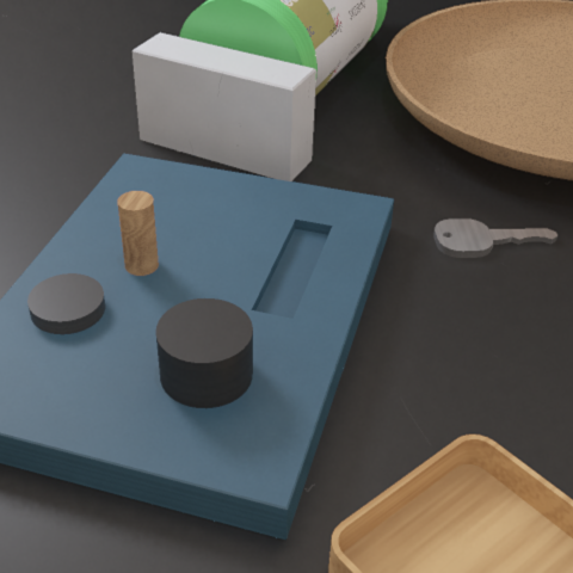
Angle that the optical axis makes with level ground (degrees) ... 39
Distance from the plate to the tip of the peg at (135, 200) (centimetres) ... 3
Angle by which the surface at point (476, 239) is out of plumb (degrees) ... 90
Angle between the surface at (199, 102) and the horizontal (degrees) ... 90
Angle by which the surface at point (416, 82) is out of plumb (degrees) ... 63
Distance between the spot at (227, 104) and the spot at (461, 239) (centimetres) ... 12
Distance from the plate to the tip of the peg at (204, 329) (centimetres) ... 2
